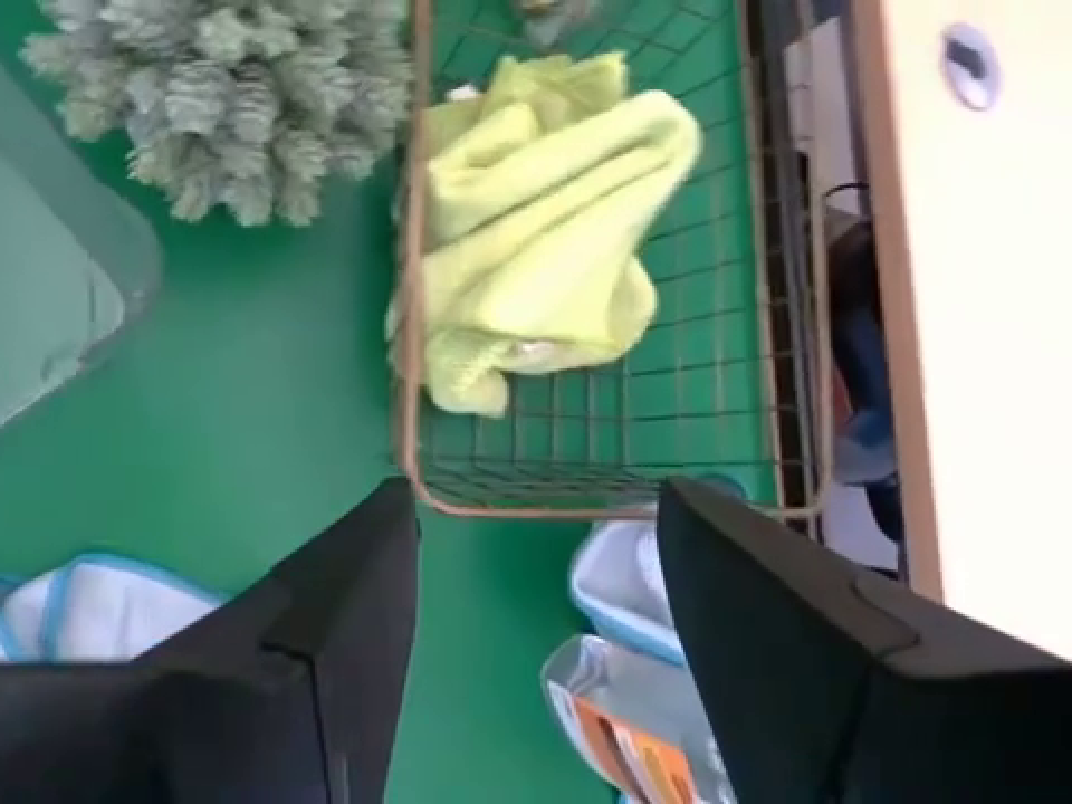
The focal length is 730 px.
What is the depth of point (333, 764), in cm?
6.3
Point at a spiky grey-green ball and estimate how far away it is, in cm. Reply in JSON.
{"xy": [253, 88], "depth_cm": 26.7}
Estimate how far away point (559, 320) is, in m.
0.344
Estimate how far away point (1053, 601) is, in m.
0.581
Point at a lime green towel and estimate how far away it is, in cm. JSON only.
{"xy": [561, 155], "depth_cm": 31.8}
